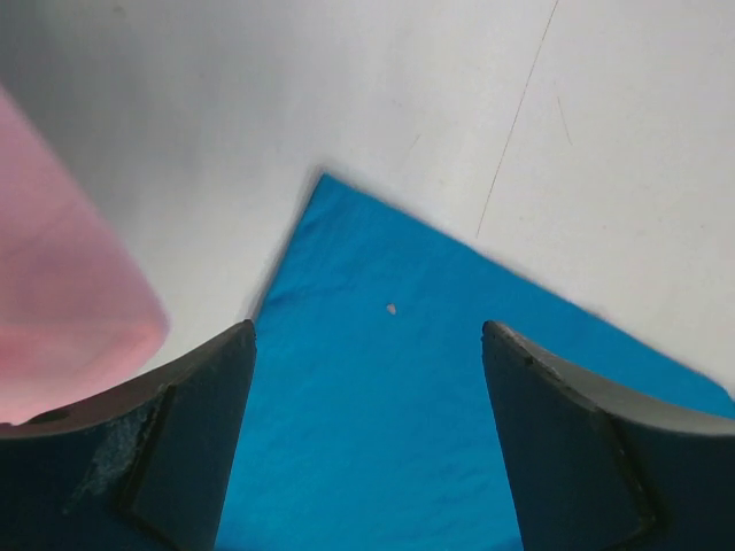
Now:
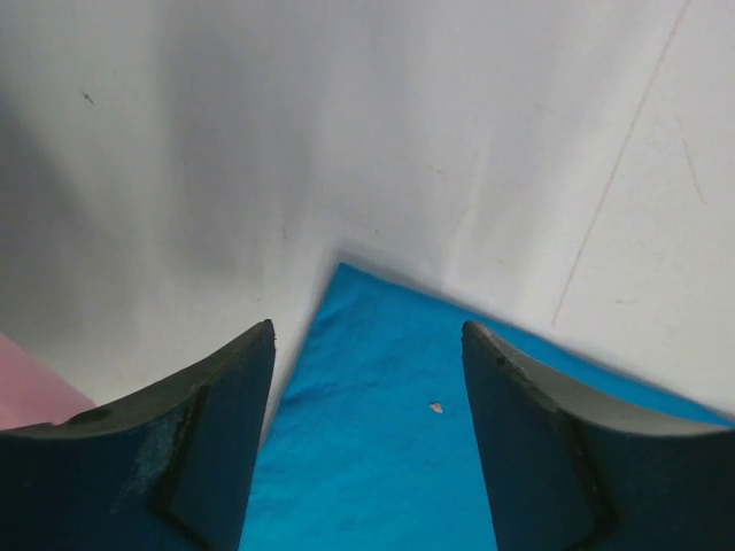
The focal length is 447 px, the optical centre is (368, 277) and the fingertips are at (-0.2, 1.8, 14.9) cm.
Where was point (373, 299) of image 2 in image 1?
[347, 207]
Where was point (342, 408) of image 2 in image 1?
[316, 310]
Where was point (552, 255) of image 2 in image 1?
[477, 178]
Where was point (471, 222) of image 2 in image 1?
[421, 146]
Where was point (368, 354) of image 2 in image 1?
[340, 257]
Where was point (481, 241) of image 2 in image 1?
[428, 163]
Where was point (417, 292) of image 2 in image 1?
[380, 202]
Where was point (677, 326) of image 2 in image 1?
[559, 240]
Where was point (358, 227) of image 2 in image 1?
[338, 144]
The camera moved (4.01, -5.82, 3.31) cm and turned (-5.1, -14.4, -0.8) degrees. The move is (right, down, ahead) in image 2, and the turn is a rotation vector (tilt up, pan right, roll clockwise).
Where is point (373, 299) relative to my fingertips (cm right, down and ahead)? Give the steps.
In image 1: (347, 207)
Lens distortion: small
Corrected for the turn = (347, 207) rotated by (5.1, 14.4, 0.8) degrees = (463, 164)
Shift in y = 164 - 299 = -135 px
Pixels from centre = 164 - 277 = -113 px
Depth = (focal length * move down - pixels from centre * move ahead) / shift = (447 * (-5.82) - (-113) * 3.31) / (-135) = (-2601.54 - (-374.03)) / (-135) = -2227.51 / (-135) = 16.5 cm
Right of the camera = (x - centre x) * depth / focal length = (373 - 368) * 16.5 / 447 = 0.2 cm
Down from the camera = (y - centre y) * depth / focal length = (299 - 277) * 16.5 / 447 = 0.8 cm
Offset = (right, down, depth) - fingertips = (0.2, 0.8, 16.5) - (-0.2, 1.8, 14.9) = (0.4, -1.0, 1.6) cm
If I closed now, would that point be between the fingertips? no
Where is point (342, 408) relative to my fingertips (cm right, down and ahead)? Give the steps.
In image 1: (316, 310)
Lens distortion: small
Corrected for the turn = (316, 310) rotated by (5.1, 14.4, 0.8) degrees = (429, 270)
Shift in y = 270 - 408 = -138 px
Pixels from centre = 270 - 277 = -7 px
Depth = (focal length * move down - pixels from centre * move ahead) / shift = (447 * (-5.82) - (-7) * 3.31) / (-138) = (-2601.54 - (-23.17)) / (-138) = -2578.37 / (-138) = 18.7 cm
Right of the camera = (x - centre x) * depth / focal length = (342 - 368) * 18.7 / 447 = -1.1 cm
Down from the camera = (y - centre y) * depth / focal length = (408 - 277) * 18.7 / 447 = 5.5 cm
Offset = (right, down, depth) - fingertips = (-1.1, 5.5, 18.7) - (-0.2, 1.8, 14.9) = (-0.9, 3.7, 3.8) cm
If I closed now, would that point be between the fingertips? no
